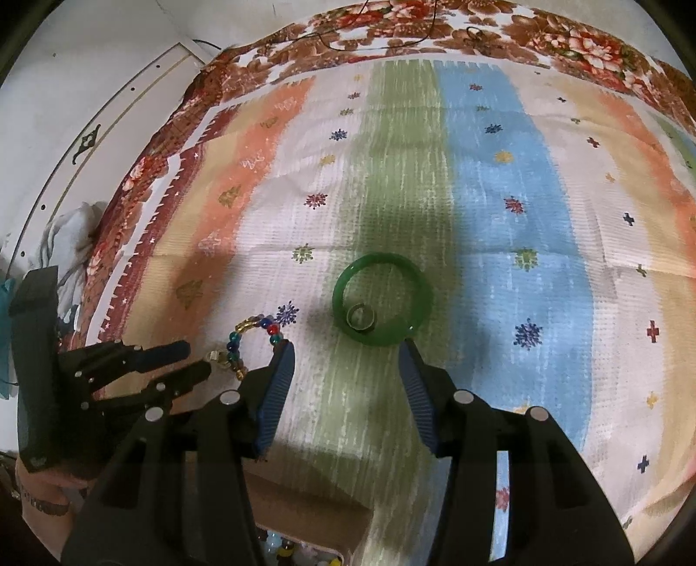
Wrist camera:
Measured from the camera, the farther of the spot at pixel (447, 131) and the spot at pixel (272, 490) is the spot at pixel (447, 131).
Of the spot at pixel (454, 438) and the spot at pixel (320, 204), the more remote from the camera is the spot at pixel (320, 204).
From the viewpoint of this photo, the spot at pixel (532, 362) is 0.148 m away.
Taking depth into account, the spot at pixel (454, 438) and the spot at pixel (416, 452) are 0.109 m apart.
From the lens, the spot at pixel (429, 358) is about 0.173 m away.
The depth of the spot at pixel (416, 452) is 0.149 m.
